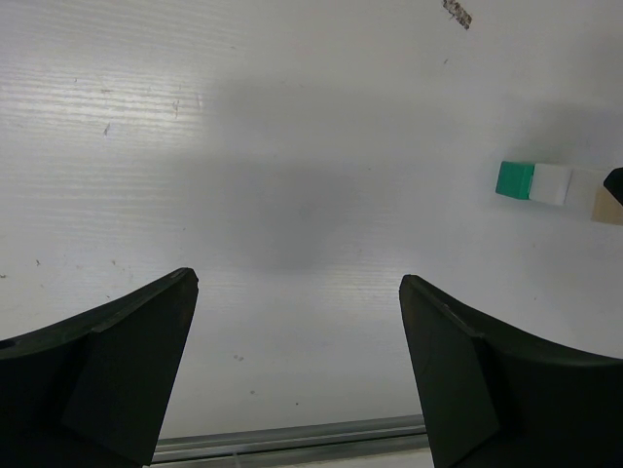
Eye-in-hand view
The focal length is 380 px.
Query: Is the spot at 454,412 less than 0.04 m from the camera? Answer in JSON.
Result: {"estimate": false}
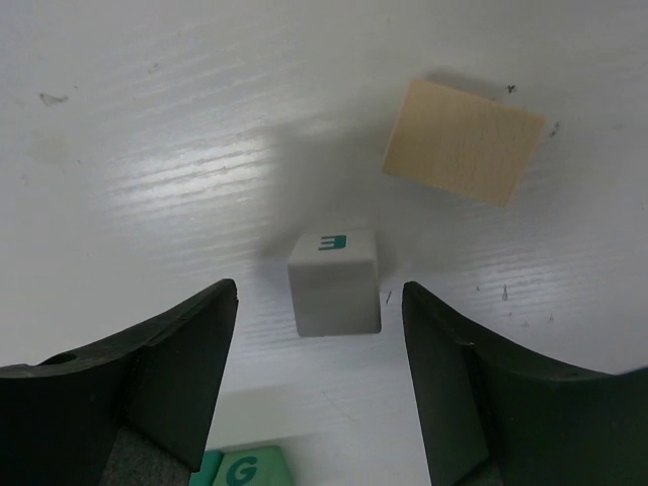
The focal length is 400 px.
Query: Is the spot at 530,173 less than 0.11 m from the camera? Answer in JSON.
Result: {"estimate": false}
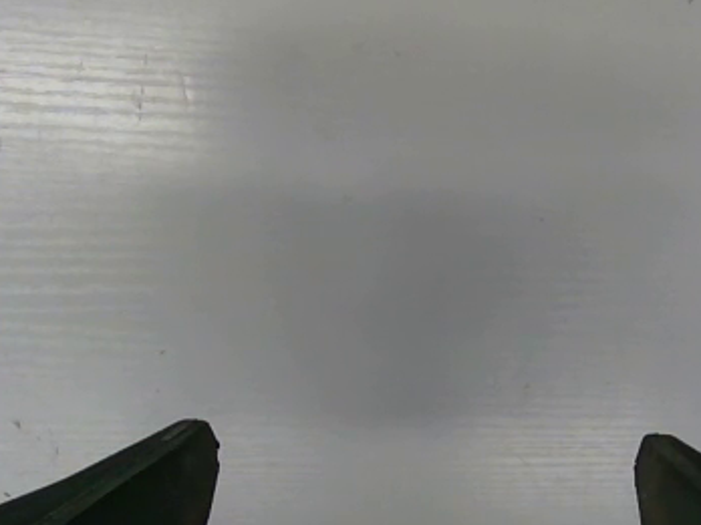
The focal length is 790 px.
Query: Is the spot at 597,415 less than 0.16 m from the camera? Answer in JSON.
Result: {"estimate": false}
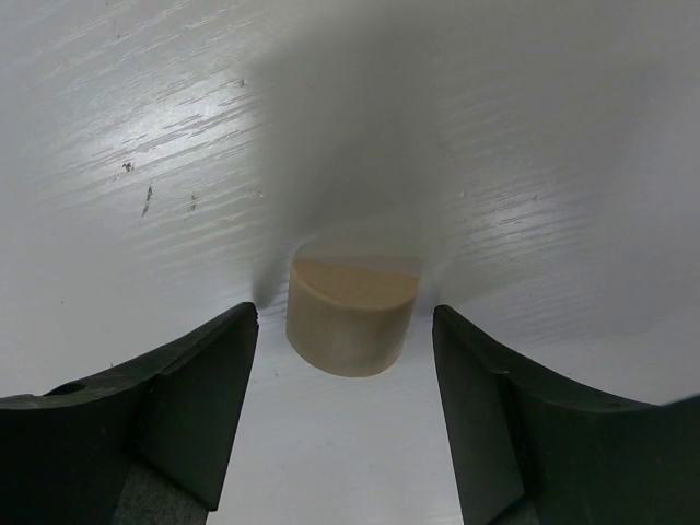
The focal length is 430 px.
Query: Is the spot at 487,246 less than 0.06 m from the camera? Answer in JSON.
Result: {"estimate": false}
